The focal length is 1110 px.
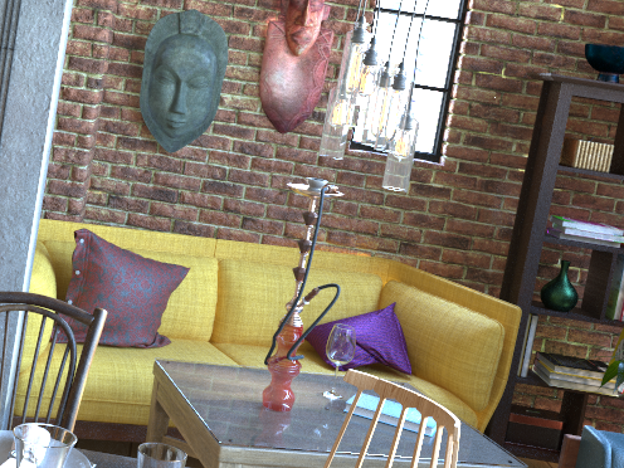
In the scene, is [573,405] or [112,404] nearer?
[112,404]

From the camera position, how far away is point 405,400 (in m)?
2.03

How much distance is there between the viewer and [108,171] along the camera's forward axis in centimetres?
489

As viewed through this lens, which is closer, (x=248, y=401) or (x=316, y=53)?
(x=248, y=401)

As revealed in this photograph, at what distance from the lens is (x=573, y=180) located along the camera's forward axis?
202 inches

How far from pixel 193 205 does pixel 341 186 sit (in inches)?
26.1

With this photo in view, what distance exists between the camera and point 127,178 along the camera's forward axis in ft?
16.0

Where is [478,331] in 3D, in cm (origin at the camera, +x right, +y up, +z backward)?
(62, -37, -447)

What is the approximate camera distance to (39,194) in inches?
135

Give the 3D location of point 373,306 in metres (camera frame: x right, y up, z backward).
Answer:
(0.25, -0.30, -4.89)

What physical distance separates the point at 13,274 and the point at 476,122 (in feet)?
7.88

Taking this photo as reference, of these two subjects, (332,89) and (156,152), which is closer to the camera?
(332,89)

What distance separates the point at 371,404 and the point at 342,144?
0.81m

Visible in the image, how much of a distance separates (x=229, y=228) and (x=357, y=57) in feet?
6.05

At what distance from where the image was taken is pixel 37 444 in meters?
1.69

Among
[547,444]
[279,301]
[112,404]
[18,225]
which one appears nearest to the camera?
[18,225]

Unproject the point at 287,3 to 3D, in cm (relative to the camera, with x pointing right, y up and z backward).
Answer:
(-10, 100, -480)

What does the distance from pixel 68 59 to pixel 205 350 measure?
1.31m

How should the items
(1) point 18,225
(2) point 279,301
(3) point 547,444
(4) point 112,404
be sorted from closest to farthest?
(1) point 18,225 → (4) point 112,404 → (2) point 279,301 → (3) point 547,444

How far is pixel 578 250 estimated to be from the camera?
519 centimetres

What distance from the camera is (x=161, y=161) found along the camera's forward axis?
490cm

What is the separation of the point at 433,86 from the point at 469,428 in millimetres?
1945

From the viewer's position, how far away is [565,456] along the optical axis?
8.95 ft
